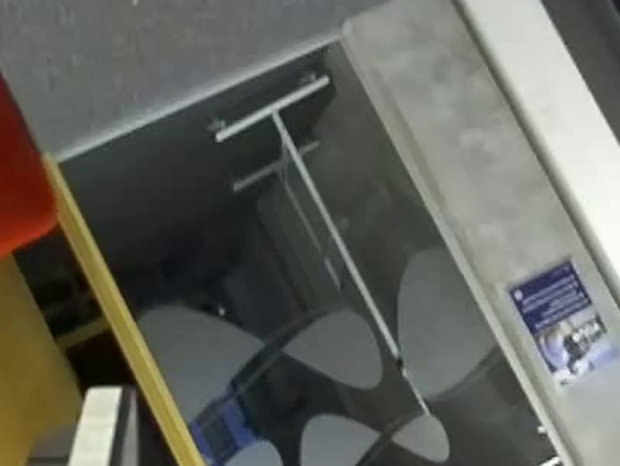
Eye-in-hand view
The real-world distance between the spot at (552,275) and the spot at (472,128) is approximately 0.66 m.
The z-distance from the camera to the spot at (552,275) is 4.17 m.
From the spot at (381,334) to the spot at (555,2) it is 1.67 m.
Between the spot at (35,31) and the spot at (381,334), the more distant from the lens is the spot at (381,334).
